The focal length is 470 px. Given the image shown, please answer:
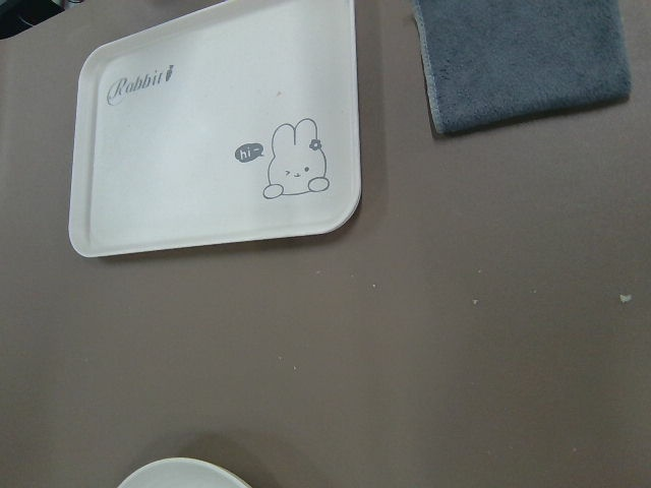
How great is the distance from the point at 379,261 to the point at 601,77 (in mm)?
184

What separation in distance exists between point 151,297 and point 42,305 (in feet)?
0.49

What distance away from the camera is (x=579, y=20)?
304mm

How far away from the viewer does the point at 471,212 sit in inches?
12.73

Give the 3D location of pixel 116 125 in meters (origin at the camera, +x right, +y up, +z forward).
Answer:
(-0.215, 0.120, 0.481)

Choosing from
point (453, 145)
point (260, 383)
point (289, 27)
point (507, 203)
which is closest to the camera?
point (507, 203)

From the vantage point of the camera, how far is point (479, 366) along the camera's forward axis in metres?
0.31

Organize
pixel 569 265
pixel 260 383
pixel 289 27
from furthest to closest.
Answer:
pixel 289 27
pixel 260 383
pixel 569 265

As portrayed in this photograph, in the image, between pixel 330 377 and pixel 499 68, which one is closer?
pixel 499 68

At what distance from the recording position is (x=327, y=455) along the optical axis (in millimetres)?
341

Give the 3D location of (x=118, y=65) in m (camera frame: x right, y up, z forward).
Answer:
(-0.219, 0.186, 0.494)

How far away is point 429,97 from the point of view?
0.33 m

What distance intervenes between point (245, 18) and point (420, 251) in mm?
273

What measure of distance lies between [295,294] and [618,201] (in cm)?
22.9

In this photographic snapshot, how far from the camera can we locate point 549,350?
292 millimetres

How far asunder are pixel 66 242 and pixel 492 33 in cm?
44.3

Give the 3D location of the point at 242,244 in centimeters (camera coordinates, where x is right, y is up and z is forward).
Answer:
(-7.1, -0.2, 39.8)

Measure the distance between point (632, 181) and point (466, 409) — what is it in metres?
0.18

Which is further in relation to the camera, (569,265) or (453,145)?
(453,145)

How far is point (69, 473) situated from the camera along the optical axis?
441 mm

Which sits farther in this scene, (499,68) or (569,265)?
(499,68)

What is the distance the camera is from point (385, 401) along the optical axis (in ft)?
1.08

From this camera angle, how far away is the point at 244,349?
15.04 inches
